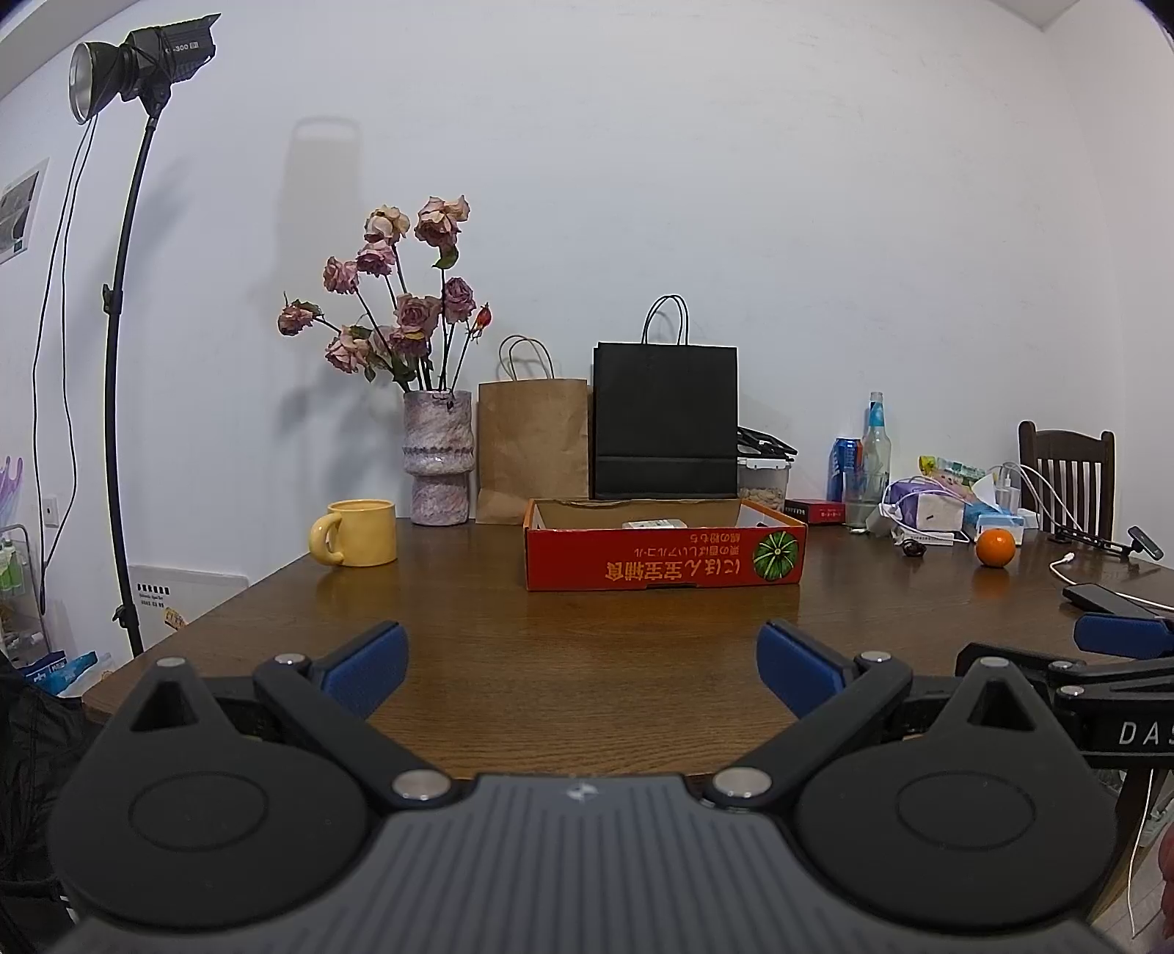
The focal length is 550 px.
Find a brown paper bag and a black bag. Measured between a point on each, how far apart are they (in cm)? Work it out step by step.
Brown paper bag: at (532, 425), depth ~ 99.6 cm
Black bag: at (666, 402), depth ~ 94.7 cm
Offset across the image ~ 24.2 cm
Depth offset = 99.6 - 94.7 = 4.9 cm
Distance = sqrt(offset across the image**2 + depth offset**2) = sqrt(24.2**2 + 4.9**2) = 24.7 cm
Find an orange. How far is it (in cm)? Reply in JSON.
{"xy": [996, 544], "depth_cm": 63.2}
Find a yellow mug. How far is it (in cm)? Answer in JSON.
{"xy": [356, 534], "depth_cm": 66.8}
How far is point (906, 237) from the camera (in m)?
1.02
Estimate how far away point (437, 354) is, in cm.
100.9
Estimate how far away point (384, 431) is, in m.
1.05
